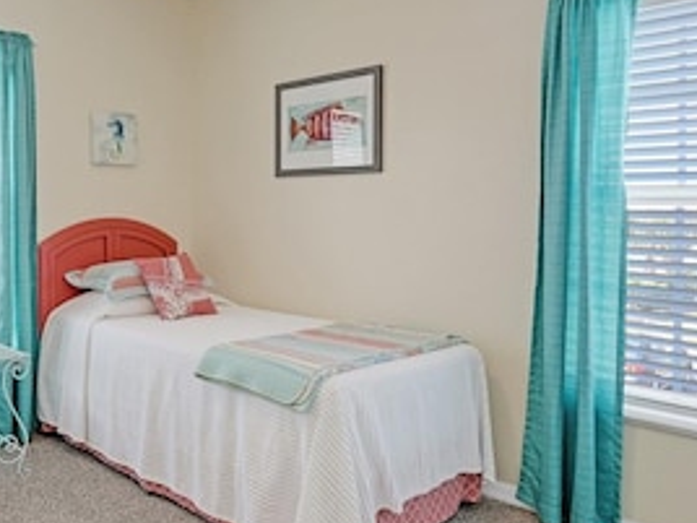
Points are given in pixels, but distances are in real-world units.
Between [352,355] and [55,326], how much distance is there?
175 cm

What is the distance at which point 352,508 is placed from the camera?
241 cm

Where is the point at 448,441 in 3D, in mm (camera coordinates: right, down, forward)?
(364, 727, 3012)

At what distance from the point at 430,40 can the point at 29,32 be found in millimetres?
2125

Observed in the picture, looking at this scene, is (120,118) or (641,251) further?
(120,118)

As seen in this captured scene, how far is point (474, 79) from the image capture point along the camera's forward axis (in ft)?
10.9

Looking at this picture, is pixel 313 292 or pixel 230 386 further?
pixel 313 292

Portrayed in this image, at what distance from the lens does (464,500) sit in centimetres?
323

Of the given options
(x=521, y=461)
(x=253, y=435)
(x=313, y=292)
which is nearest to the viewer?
(x=253, y=435)

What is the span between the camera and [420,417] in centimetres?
285

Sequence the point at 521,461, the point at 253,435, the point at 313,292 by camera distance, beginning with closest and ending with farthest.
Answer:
the point at 253,435 < the point at 521,461 < the point at 313,292

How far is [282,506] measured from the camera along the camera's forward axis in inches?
97.8

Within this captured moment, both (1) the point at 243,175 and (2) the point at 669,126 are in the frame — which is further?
(1) the point at 243,175

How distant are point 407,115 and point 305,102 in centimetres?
66

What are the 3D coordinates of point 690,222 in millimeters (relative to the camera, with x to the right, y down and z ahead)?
(1198, -153, 2945)

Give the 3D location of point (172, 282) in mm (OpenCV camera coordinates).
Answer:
(-974, 117, 3655)

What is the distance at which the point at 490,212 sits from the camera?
10.9ft

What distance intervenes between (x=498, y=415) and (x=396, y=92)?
1.60 m

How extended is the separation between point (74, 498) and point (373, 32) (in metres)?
2.71

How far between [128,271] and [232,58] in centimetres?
156

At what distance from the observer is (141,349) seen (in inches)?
120

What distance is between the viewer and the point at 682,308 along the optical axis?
118 inches

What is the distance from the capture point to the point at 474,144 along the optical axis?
3347mm
